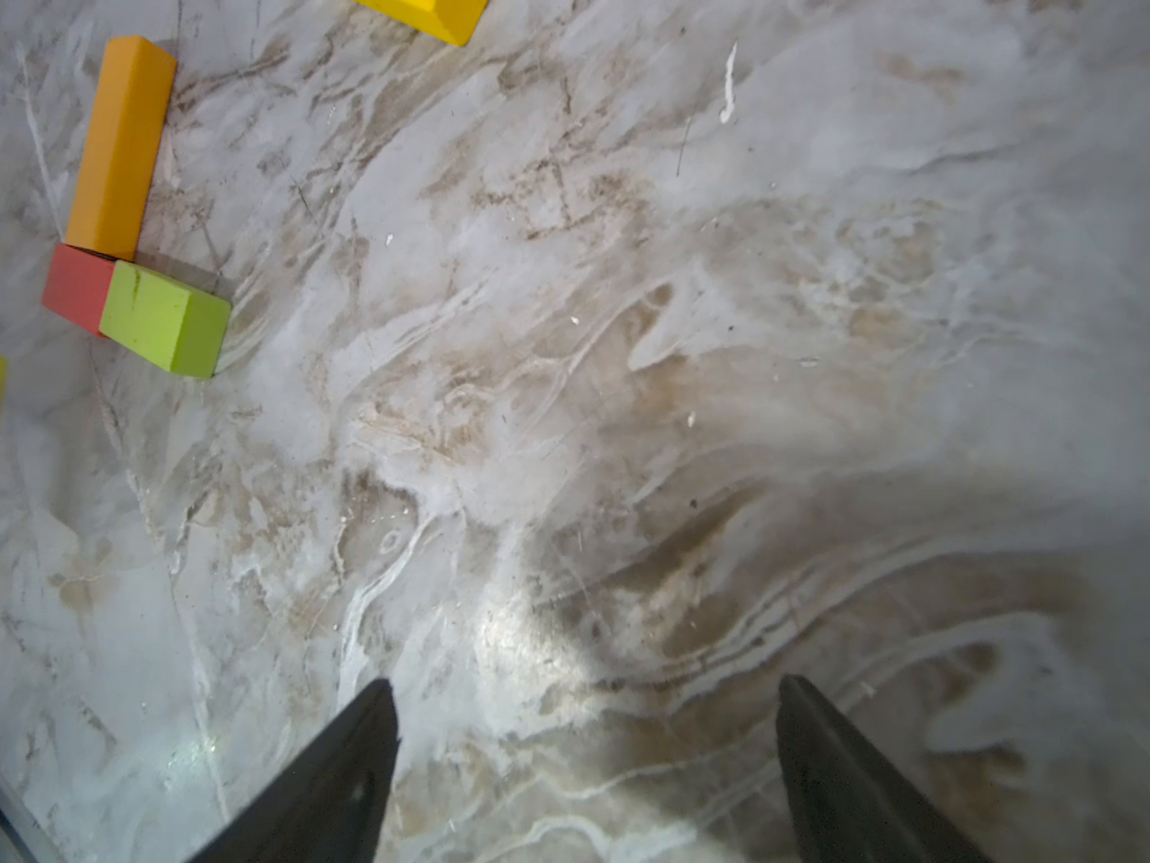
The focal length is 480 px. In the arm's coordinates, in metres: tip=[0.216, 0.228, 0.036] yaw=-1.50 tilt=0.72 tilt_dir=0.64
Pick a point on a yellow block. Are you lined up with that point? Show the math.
Yellow block: pixel (127, 112)
Where the gripper would land if it went straight down: (633, 667)
Offset right in the image ≈ -0.226 m
Offset up in the image ≈ 0.193 m
Image right, in the arm's axes = (cos(yaw), sin(yaw)) = (cos(-1.50), sin(-1.50)) = (0.071, -0.997)
Image up, in the arm's axes = (-sin(yaw), cos(yaw)) = (0.997, 0.071)
Move = offset right × image right + offset up × image up = -0.226 × (0.071, -0.997) + 0.193 × (0.997, 0.071) = (0.176, 0.239) m
Target = tip + move = (0.216, 0.228) + (0.176, 0.239) = (0.392, 0.467) m
Length of the move = √(0.176² + 0.239²) = 0.297 m
Lined up (within 0.02 m)? 0.297 ≥ 0.02, so no
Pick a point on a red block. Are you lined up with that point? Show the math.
Red block: pixel (79, 274)
Where the gripper would land if it went straight down: (633, 667)
Offset right in the image ≈ -0.253 m
Offset up in the image ≈ 0.128 m
Image right, in the arm's axes = (cos(yaw), sin(yaw)) = (cos(-1.50), sin(-1.50)) = (0.071, -0.997)
Image up, in the arm's axes = (-sin(yaw), cos(yaw)) = (0.997, 0.071)
Move = offset right × image right + offset up × image up = -0.253 × (0.071, -0.997) + 0.128 × (0.997, 0.071) = (0.110, 0.261) m
Target = tip + move = (0.216, 0.228) + (0.110, 0.261) = (0.326, 0.489) m
Length of the move = √(0.110² + 0.261²) = 0.283 m
Lined up (within 0.02 m)? 0.283 ≥ 0.02, so no
